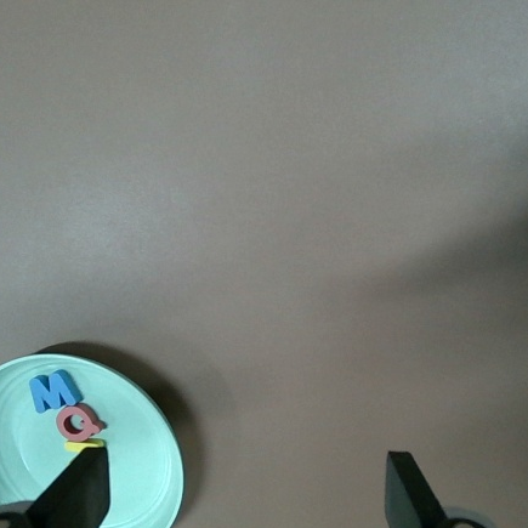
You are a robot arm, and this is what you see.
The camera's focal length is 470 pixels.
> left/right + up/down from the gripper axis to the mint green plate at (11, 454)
9.0 inches to the left, 4.0 inches down
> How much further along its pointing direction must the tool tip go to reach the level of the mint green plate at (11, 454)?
9.6 inches
